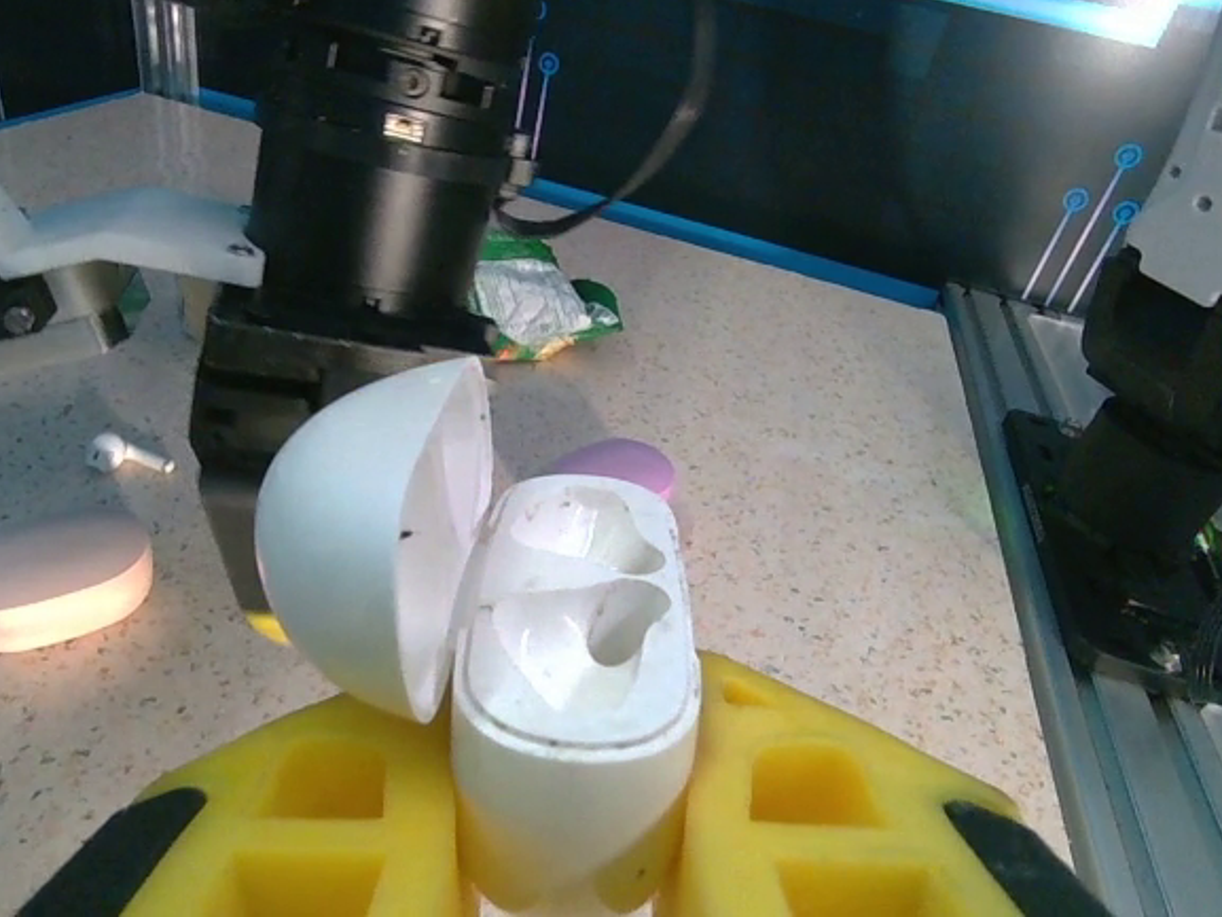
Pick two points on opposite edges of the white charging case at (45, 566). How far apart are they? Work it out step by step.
Real span ≈ 3.9 cm
Edges: (33, 524), (66, 638)
Span in pixels = √((66 − 33)² + (638 − 524)²) = 119 px
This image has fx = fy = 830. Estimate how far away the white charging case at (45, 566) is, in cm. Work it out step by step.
Distance from the camera = focal length × real span / span in pixels = 830 × 3.9 / 119 = 27.2 cm
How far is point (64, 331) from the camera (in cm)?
17.9
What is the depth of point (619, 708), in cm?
6.0
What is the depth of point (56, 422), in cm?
35.0
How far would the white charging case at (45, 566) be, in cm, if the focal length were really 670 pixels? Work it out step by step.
Distance from the camera = focal length × real span / span in pixels = 670 × 3.9 / 119 = 22.0 cm
